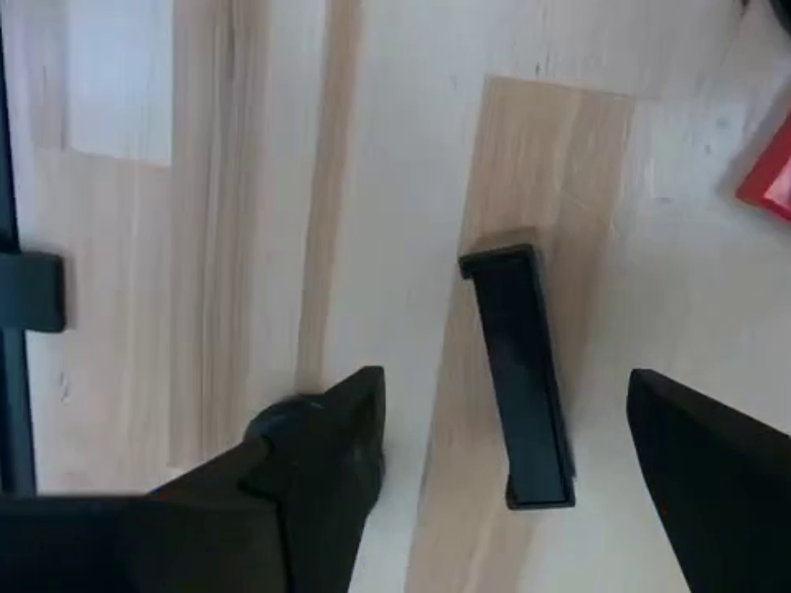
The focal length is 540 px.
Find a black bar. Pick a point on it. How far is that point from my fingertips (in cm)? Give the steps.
Where the fingertips would meet: at (508, 390), depth ≈ 10.9 cm
Black bar: at (518, 378), depth ≈ 11.5 cm
Forward = object depth - fingertip depth = 11.5 - 10.9 = 0.6 cm
Right of the fingertips ≈ 0.3 cm
Down from the fingertips ≈ -0.2 cm
Straight-line distance = √(forward² + right² + down²) = √(0.6² + 0.3² + (-0.2)²) = 0.7 cm
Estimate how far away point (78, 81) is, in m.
0.15
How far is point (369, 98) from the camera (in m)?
0.14
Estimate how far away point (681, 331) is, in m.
0.14
